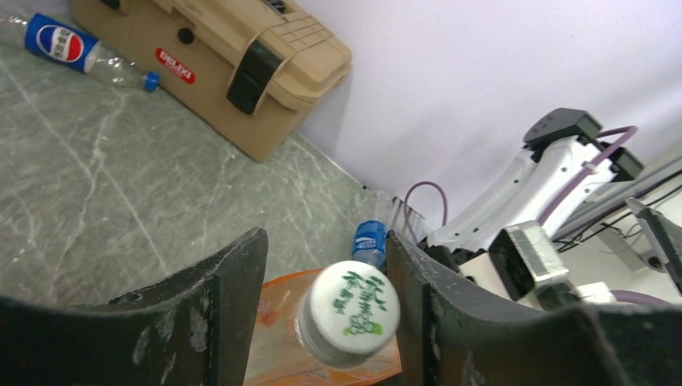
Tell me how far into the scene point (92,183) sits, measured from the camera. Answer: 0.445 m from the camera.
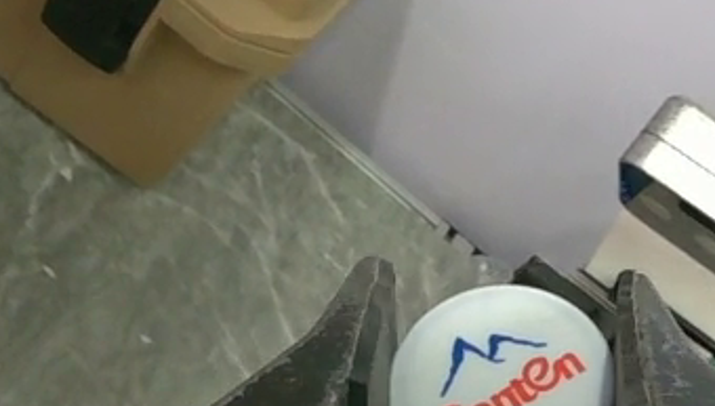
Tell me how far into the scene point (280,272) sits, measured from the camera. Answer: 0.668 m from the camera.
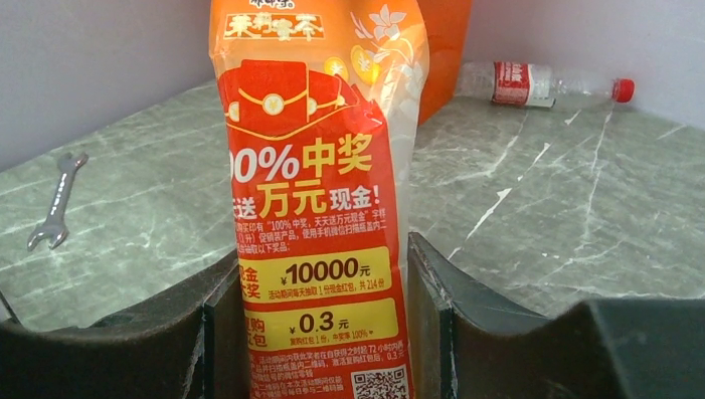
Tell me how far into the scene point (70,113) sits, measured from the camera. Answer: 0.595 m from the camera.
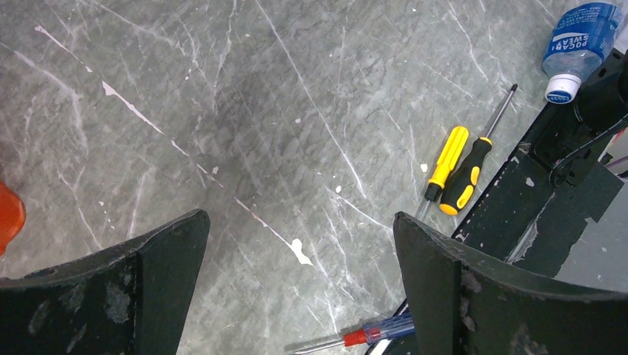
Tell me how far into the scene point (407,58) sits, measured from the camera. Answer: 0.408 m from the camera.
